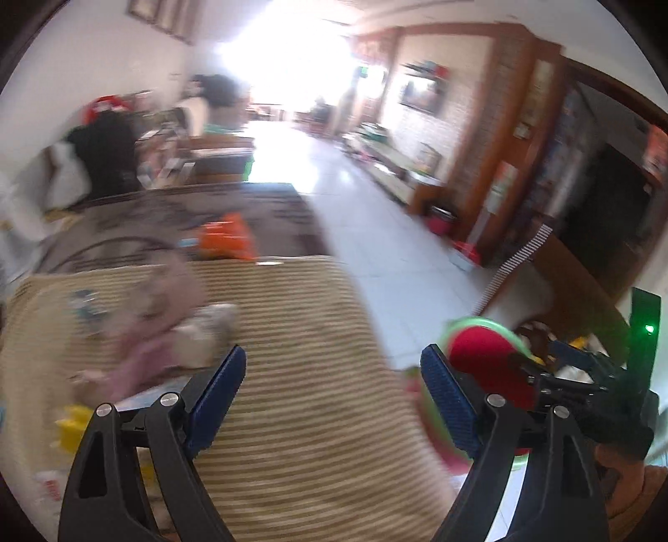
Prompt: What's the z-distance of point 342,244 from the camera?
a: 1.86 metres
b: 3.28 metres
c: 10.23 metres
d: 5.79 metres
Response: a

Prompt: Say how far point 471,308 is from point 342,244.
a: 1.06 metres
b: 0.68 metres
c: 0.28 metres
d: 0.44 metres
Response: a

Prompt: 0.67 metres — is point 471,308 closer than that to the camera?
a: Yes
b: No
Response: b

Prompt: Do you think point 386,407 or point 279,154 is closer to the camera?
a: point 386,407
b: point 279,154
Response: a

Prompt: Please report the distance between the lens and point 367,365.
a: 0.65 metres
b: 0.33 metres
Response: b

Prompt: Say how much deeper point 465,191 sits than point 170,380.
a: 1.88 metres
b: 0.42 metres
c: 0.20 metres
d: 0.89 metres
Response: a

